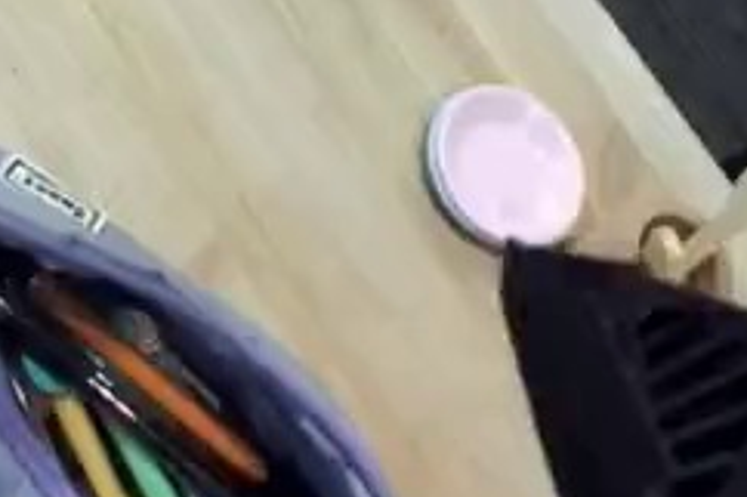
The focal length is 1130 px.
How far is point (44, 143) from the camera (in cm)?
45.2
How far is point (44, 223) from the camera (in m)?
0.343
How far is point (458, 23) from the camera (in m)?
0.559
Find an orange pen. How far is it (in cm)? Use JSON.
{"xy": [165, 393], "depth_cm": 39.7}
